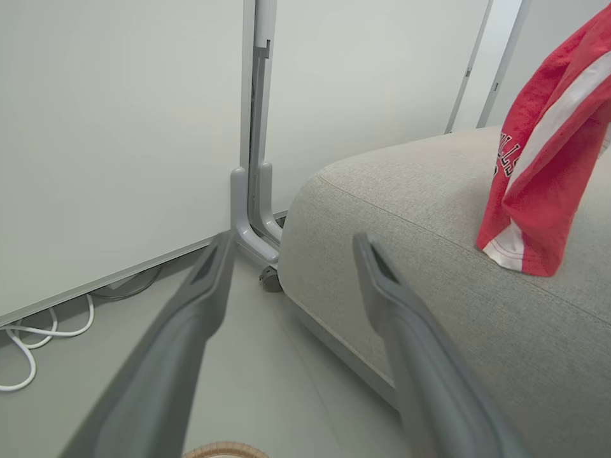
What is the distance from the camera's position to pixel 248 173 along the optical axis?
72.6cm

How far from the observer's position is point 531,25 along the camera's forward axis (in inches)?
40.73

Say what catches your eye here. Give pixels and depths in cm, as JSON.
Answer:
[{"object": "shorts", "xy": [558, 145], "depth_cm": 25.3}, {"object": "cushion", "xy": [438, 203], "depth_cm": 37.9}]

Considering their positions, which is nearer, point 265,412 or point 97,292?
point 265,412

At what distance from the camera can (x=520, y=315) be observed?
0.948 ft

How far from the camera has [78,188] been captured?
48.3 centimetres

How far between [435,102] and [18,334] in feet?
4.555

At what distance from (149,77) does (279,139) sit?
1.069ft

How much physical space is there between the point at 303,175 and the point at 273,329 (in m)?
0.431

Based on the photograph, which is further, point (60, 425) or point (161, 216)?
point (161, 216)

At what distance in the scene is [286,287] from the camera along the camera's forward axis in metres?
0.549

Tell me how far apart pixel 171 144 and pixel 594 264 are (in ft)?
2.033

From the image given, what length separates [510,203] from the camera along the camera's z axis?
0.988 ft

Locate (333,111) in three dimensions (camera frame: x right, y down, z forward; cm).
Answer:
(7.5, -31.7, 82.4)

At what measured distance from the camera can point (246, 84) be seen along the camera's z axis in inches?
24.22

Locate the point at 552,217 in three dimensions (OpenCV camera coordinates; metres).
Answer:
(0.224, -0.010, 0.277)

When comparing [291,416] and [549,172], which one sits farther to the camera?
[291,416]

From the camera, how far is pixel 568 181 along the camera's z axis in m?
0.272
